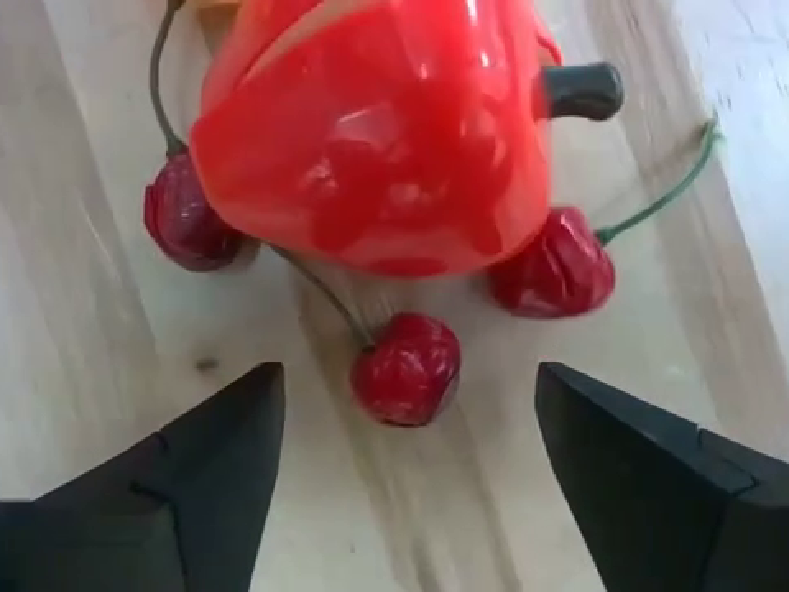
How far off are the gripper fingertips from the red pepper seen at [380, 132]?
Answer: Estimated at 57mm.
